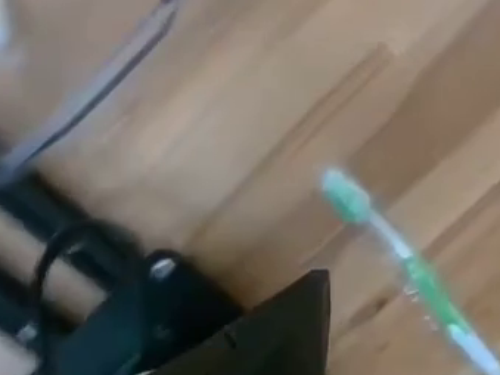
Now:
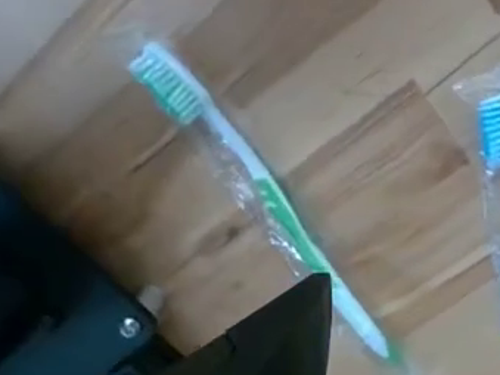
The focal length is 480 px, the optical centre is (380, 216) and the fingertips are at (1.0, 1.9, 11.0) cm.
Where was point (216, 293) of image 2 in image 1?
[366, 357]
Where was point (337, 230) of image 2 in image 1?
[463, 287]
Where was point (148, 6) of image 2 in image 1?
[328, 142]
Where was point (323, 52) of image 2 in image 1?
[448, 160]
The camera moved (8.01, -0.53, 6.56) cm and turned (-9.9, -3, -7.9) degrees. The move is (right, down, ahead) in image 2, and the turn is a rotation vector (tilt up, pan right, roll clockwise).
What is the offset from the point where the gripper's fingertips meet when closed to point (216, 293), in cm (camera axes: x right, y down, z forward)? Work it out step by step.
Same point in image 1: (366, 357)
Lens distortion: small
With the camera's turn undone = (366, 357) rotated by (9.9, 3, 7.9) degrees = (378, 269)
Parallax in x = 378 - 216 = 162 px
Pixels from centre = 378 - 380 = -2 px
Depth = (focal length * move right - pixels from centre * move ahead) / parallax = (480 * 8.01 - (-2) * 6.56) / 162 = (3844.8 - (-13.12)) / 162 = 3857.92 / 162 = 23.8 cm
Right of the camera = (x - centre x) * depth / focal length = (216 - 380) * 23.8 / 480 = -8.1 cm
Down from the camera = (y - centre y) * depth / focal length = (293 - 216) * 23.8 / 480 = 3.8 cm
Offset = (right, down, depth) - fingertips = (-8.1, 3.8, 23.8) - (1.0, 1.9, 11.0) = (-9.1, 1.9, 12.8) cm
Between the fingers? no
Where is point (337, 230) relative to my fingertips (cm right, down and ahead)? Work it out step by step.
Same point in image 1: (463, 287)
Lens distortion: small
With the camera's turn undone = (463, 287) rotated by (9.9, 3, 7.9) degrees = (483, 216)
Parallax in x = 483 - 337 = 146 px
Pixels from centre = 483 - 380 = 103 px
Depth = (focal length * move right - pixels from centre * move ahead) / parallax = (480 * 8.01 - 103 * 6.56) / 146 = (3844.8 - 675.68) / 146 = 3169.12 / 146 = 21.7 cm
Right of the camera = (x - centre x) * depth / focal length = (337 - 380) * 21.7 / 480 = -1.9 cm
Down from the camera = (y - centre y) * depth / focal length = (230 - 216) * 21.7 / 480 = 0.6 cm
Offset = (right, down, depth) - fingertips = (-1.9, 0.6, 21.7) - (1.0, 1.9, 11.0) = (-2.9, -1.3, 10.7) cm
Between the fingers? no
